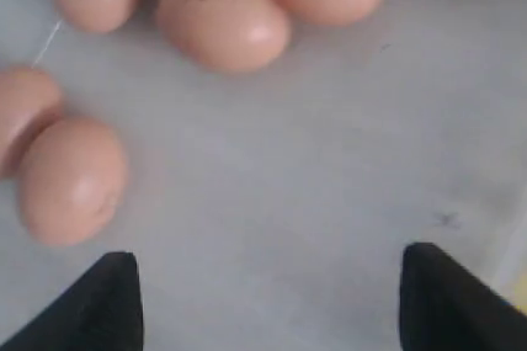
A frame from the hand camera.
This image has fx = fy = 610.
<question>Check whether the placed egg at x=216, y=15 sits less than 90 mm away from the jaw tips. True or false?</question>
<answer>false</answer>
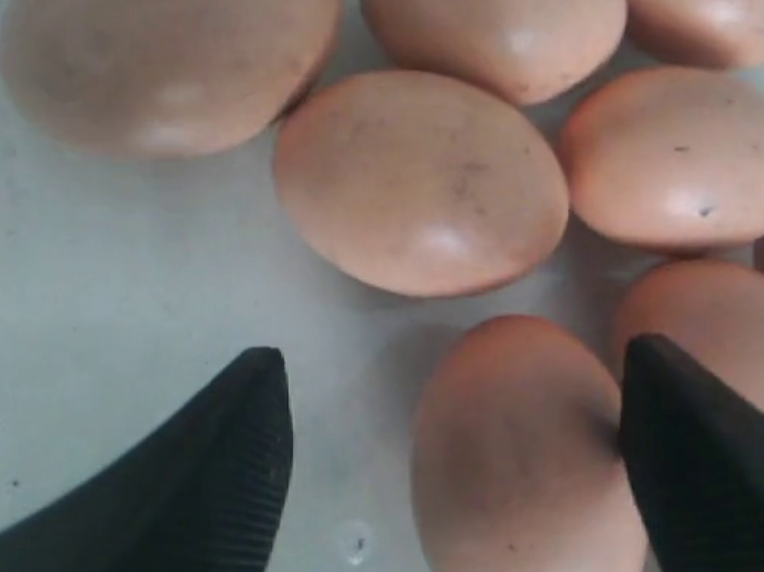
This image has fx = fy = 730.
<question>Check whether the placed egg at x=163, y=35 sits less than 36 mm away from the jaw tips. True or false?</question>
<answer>false</answer>
